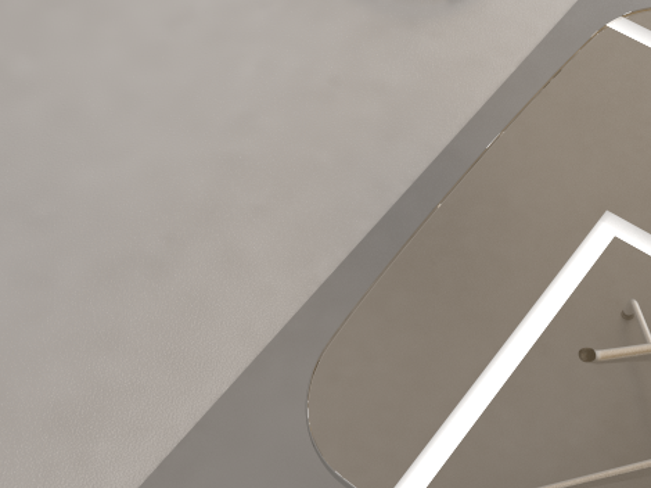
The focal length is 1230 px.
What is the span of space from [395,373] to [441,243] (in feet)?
0.94

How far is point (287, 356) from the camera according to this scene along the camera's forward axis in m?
2.99

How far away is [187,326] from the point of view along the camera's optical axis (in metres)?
3.06

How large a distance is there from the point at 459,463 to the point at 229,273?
123 cm

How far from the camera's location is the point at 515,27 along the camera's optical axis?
3582mm

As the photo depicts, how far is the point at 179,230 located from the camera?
3222 millimetres

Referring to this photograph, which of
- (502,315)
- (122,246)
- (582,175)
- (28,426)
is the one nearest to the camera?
(502,315)

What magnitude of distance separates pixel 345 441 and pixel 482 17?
1886 millimetres

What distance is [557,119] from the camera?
244cm

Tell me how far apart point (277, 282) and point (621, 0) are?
1.40 meters

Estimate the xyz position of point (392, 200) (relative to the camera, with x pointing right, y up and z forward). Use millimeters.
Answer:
(178, 115, 3245)

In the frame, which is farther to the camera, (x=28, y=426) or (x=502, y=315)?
(x=28, y=426)

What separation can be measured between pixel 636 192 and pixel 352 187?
3.55 ft

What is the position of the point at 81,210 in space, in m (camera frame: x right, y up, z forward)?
(-0.63, 0.09, 3.27)

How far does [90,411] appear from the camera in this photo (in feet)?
9.66

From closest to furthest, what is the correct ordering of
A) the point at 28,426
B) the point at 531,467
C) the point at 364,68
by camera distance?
the point at 531,467
the point at 28,426
the point at 364,68

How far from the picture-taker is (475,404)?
2.10m

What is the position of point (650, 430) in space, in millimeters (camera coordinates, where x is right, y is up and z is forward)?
(550, -317, 2049)

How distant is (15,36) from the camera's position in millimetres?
3637

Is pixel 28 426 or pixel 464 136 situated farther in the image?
pixel 464 136

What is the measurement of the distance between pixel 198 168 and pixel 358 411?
1382mm

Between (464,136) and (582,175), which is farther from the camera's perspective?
(464,136)

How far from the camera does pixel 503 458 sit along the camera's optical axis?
2.04 meters
